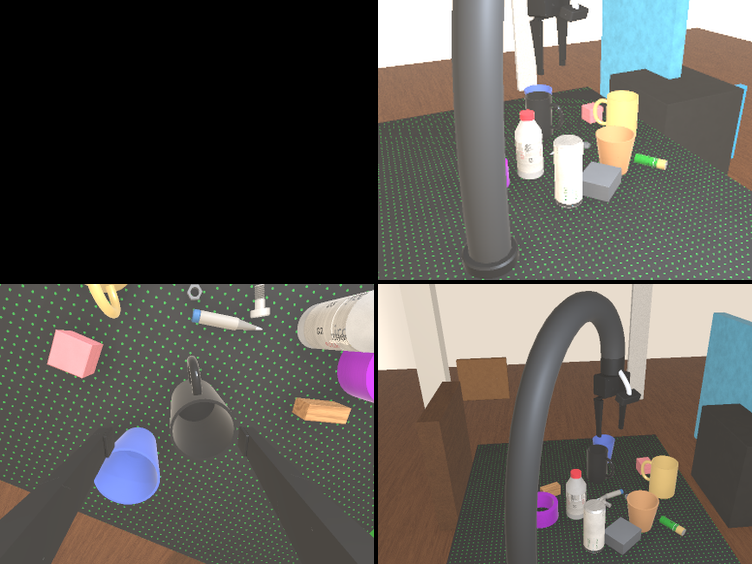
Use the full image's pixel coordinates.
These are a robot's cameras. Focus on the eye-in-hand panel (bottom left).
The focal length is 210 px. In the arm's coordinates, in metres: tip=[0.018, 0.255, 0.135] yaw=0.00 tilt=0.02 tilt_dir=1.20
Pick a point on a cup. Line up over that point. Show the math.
Cup: pixel (130, 468)
Spot straight below the gripper: (175, 383)
Error right in the picture ≈ -0.068 m
Error up in the picture ≈ -0.120 m
Picture right, in the arm's axes = (cos(yaw), sin(yaw)) = (cos(0.00), sin(0.00)) = (1.000, 0.000)
Picture up, in the arm's axes = (-sin(yaw), cos(yaw)) = (0.000, 1.000)
Move = error right · picture right + error up · picture up = -0.068 · (1.000, 0.000) + (-0.120) · (0.000, 1.000) = (-0.068, -0.120) m
Target = tip + move = (0.018, 0.255) + (-0.068, -0.120) = (-0.050, 0.135) m
Length of the move = √((-0.068)² + (-0.120)²) = 0.138 m
Lined up before moving (within 0.02 m)? 0.138 ≥ 0.02, so no
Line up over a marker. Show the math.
Marker: pixel (221, 321)
Spot straight below the gripper: (175, 383)
Error right in the picture ≈ 0.057 m
Error up in the picture ≈ 0.082 m
Picture right, in the arm's axes = (cos(yaw), sin(yaw)) = (cos(0.00), sin(0.00)) = (1.000, 0.000)
Picture up, in the arm's axes = (-sin(yaw), cos(yaw)) = (0.000, 1.000)
Move = error right · picture right + error up · picture up = 0.057 · (1.000, 0.000) + 0.082 · (0.000, 1.000) = (0.057, 0.082) m
Target = tip + move = (0.018, 0.255) + (0.057, 0.082) = (0.075, 0.337) m
Length of the move = √(0.057² + 0.082²) = 0.100 m
Lined up before moving (within 0.02 m)? 0.100 ≥ 0.02, so no
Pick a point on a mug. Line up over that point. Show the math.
Mug: pixel (201, 419)
Spot straight below the gripper: (175, 383)
Error right in the picture ≈ 0.037 m
Error up in the picture ≈ -0.053 m
Picture right, in the arm's axes = (cos(yaw), sin(yaw)) = (cos(0.00), sin(0.00)) = (1.000, 0.000)
Picture up, in the arm's axes = (-sin(yaw), cos(yaw)) = (0.000, 1.000)
Move = error right · picture right + error up · picture up = 0.037 · (1.000, 0.000) + (-0.053) · (0.000, 1.000) = (0.037, -0.053) m
Target = tip + move = (0.018, 0.255) + (0.037, -0.053) = (0.055, 0.202) m
Length of the move = √(0.037² + (-0.053)²) = 0.065 m
Lined up before moving (within 0.02 m)? 0.065 ≥ 0.02, so no
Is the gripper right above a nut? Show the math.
Nut: pixel (194, 287)
Spot straight below the gripper: (175, 383)
Error right in the picture ≈ 0.024 m
Error up in the picture ≈ 0.121 m
Picture right, in the arm's axes = (cos(yaw), sin(yaw)) = (cos(0.00), sin(0.00)) = (1.000, 0.000)
Picture up, in the arm's axes = (-sin(yaw), cos(yaw)) = (0.000, 1.000)
Move = error right · picture right + error up · picture up = 0.024 · (1.000, 0.000) + 0.121 · (0.000, 1.000) = (0.024, 0.121) m
Target = tip + move = (0.018, 0.255) + (0.024, 0.121) = (0.042, 0.376) m
Length of the move = √(0.024² + 0.121²) = 0.123 m
Lined up (within 0.02 m)? 0.123 ≥ 0.02, so no
